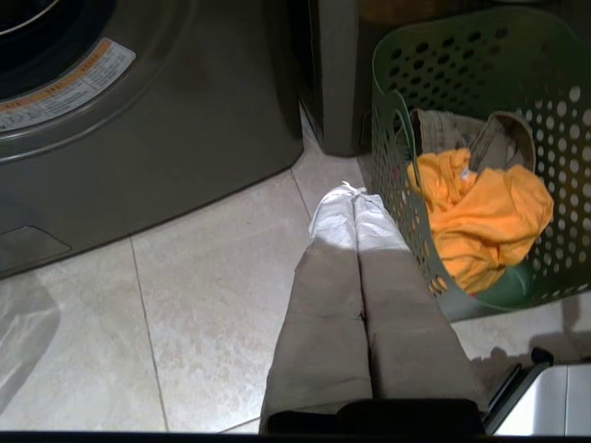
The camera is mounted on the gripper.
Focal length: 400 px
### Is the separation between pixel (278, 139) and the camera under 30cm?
no

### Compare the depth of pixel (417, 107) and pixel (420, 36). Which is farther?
pixel (417, 107)

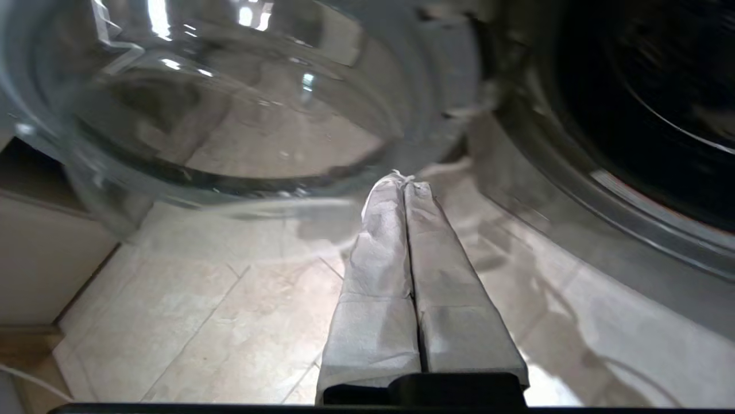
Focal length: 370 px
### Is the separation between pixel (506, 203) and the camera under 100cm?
yes

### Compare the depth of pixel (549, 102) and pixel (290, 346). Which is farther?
pixel (290, 346)

